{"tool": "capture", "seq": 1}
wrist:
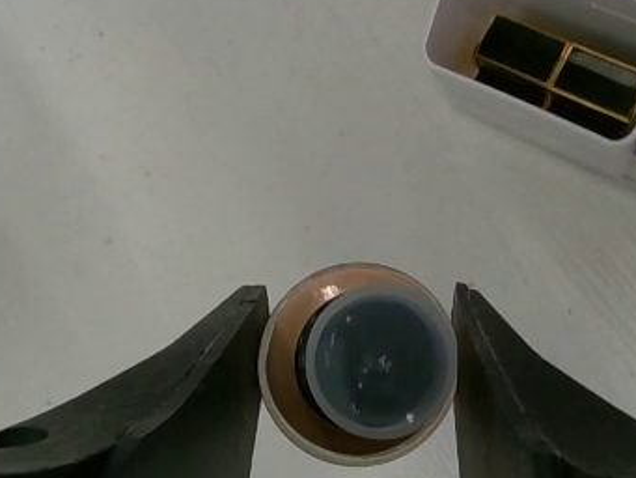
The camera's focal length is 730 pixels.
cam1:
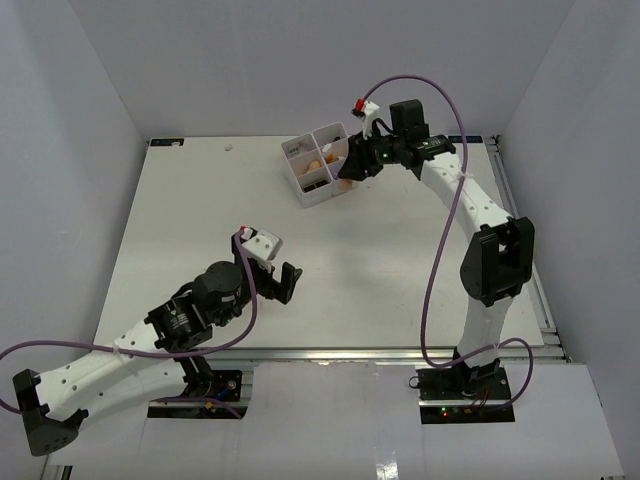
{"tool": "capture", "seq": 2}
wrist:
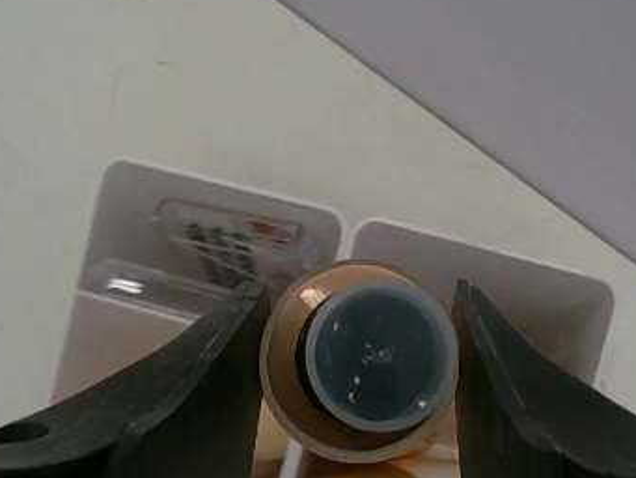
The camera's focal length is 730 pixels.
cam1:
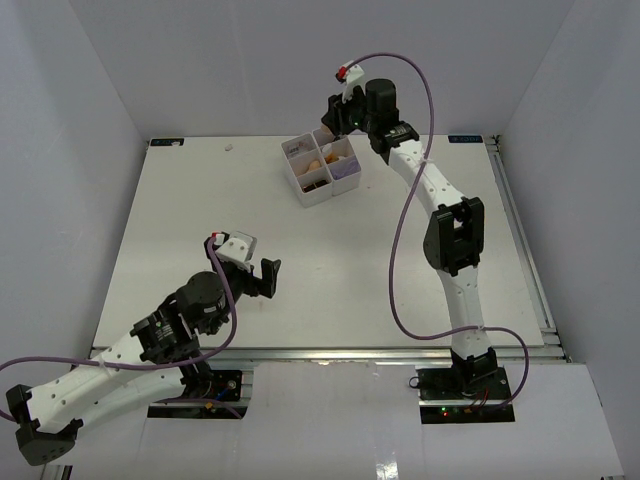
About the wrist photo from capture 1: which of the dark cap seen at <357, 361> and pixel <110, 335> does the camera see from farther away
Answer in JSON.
{"result": "pixel <110, 335>"}
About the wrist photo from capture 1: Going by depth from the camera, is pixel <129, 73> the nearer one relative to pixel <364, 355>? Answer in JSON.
{"result": false}
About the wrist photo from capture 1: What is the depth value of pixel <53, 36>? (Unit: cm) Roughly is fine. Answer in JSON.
{"result_cm": 46}
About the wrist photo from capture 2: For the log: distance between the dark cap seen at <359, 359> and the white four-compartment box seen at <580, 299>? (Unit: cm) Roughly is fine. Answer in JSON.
{"result_cm": 17}
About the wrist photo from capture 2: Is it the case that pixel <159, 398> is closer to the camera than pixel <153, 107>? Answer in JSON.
{"result": true}
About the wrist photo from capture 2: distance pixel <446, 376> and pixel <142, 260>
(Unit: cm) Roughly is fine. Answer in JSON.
{"result_cm": 23}
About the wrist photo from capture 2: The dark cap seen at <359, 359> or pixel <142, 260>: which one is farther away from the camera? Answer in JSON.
{"result": "pixel <142, 260>"}
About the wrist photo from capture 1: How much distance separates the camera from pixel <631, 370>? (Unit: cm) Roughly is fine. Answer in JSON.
{"result_cm": 32}
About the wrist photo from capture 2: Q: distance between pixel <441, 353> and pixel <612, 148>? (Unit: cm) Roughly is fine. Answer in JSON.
{"result_cm": 26}
